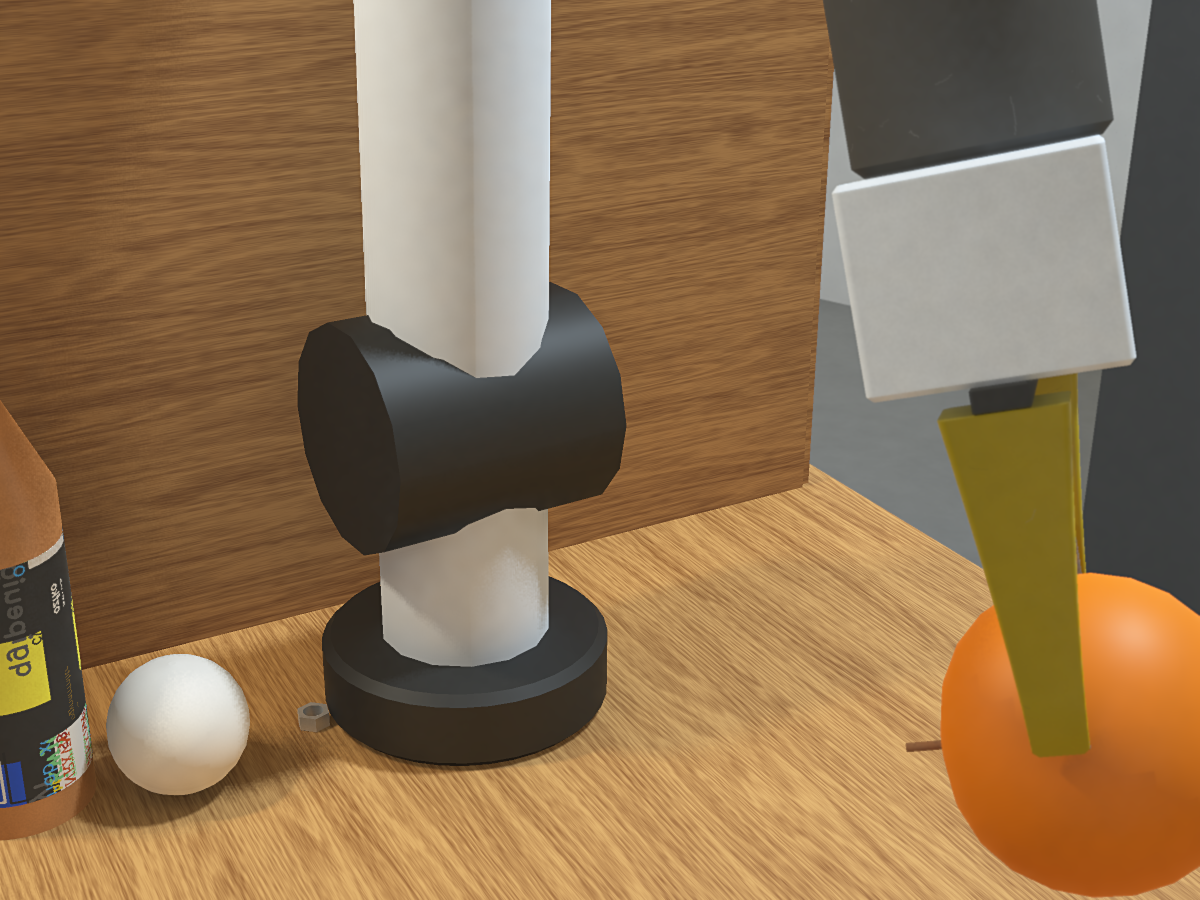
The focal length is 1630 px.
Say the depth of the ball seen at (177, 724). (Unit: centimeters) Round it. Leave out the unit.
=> 64
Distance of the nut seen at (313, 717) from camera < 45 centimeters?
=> No.
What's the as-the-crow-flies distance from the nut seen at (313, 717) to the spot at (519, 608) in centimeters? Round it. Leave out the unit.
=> 10
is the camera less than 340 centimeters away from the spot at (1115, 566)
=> Yes.
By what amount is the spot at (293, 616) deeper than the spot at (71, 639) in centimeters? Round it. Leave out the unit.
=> 17
